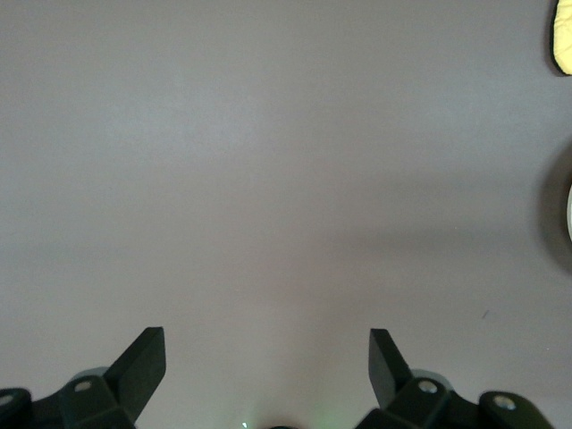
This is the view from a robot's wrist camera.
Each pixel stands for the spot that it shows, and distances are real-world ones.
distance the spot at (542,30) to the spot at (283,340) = 67.8 cm.
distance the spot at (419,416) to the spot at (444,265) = 58.5 cm.
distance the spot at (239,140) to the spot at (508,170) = 46.2 cm.
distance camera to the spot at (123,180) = 61.6 cm.
